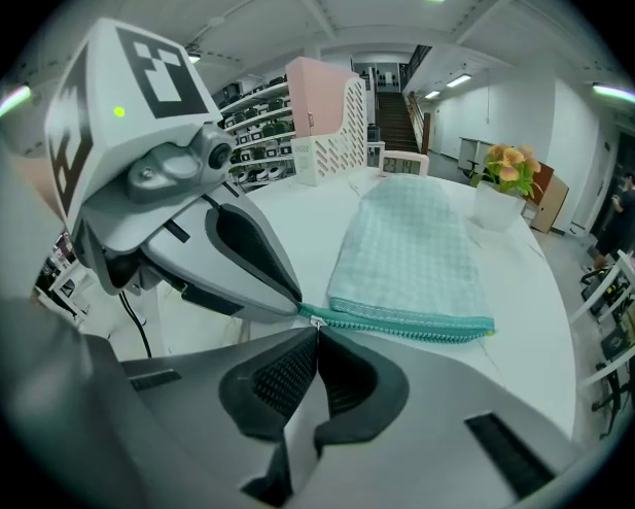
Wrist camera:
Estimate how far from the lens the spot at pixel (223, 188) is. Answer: That's 0.116 metres.
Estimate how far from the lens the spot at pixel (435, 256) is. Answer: That's 0.129 metres.
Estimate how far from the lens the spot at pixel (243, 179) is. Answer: That's 2.990 metres.
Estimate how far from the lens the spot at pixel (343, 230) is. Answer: That's 0.218 metres.
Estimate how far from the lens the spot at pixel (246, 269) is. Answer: That's 0.104 metres.
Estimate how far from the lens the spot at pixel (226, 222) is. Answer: That's 0.118 metres.
